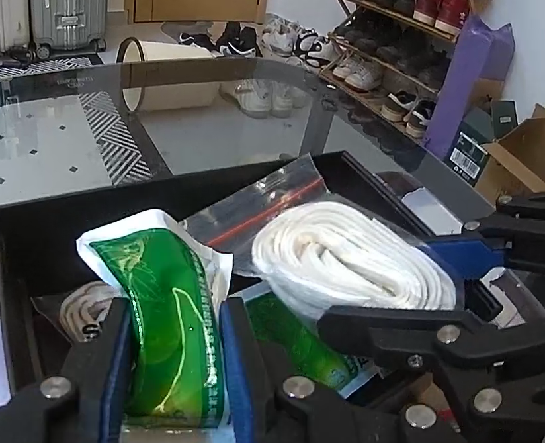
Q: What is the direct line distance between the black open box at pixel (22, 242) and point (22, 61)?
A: roughly 68.6 inches
